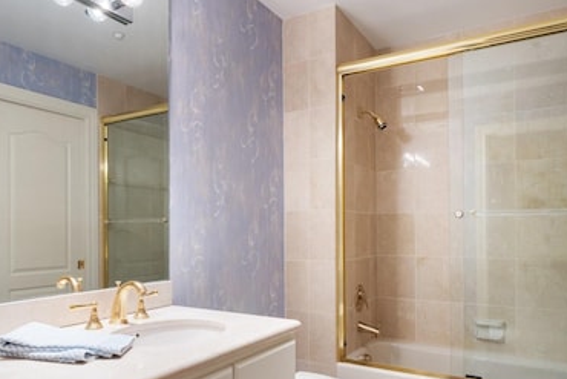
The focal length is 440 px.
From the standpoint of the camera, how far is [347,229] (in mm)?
2523

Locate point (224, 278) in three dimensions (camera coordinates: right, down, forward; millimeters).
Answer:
(-285, 429, 2072)

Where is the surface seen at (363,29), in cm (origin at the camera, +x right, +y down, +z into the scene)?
(50, -99, 295)

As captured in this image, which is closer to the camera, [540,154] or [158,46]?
[158,46]

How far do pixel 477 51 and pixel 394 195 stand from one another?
3.29ft

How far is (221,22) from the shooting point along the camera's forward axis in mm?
2191

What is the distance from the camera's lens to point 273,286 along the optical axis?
8.01ft

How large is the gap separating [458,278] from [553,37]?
1.36m

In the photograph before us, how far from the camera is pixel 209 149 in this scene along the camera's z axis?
2.04 meters

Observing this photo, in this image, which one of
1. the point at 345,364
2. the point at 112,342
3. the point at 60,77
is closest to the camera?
the point at 112,342

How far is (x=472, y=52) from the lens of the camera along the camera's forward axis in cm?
244

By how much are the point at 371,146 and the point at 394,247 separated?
69cm

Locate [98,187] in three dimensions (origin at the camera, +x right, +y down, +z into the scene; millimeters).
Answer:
(-649, -2, 1522)

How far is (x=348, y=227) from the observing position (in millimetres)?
2554

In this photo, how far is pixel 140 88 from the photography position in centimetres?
173

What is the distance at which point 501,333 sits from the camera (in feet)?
7.93

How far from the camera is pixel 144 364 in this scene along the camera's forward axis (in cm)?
95

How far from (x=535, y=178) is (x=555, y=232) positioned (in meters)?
0.30

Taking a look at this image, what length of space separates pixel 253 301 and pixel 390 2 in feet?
5.92

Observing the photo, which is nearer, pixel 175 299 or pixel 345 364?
pixel 175 299

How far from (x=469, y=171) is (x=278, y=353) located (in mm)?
1761

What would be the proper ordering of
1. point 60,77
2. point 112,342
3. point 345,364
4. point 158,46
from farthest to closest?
point 345,364 > point 158,46 > point 60,77 > point 112,342

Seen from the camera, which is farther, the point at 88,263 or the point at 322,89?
the point at 322,89
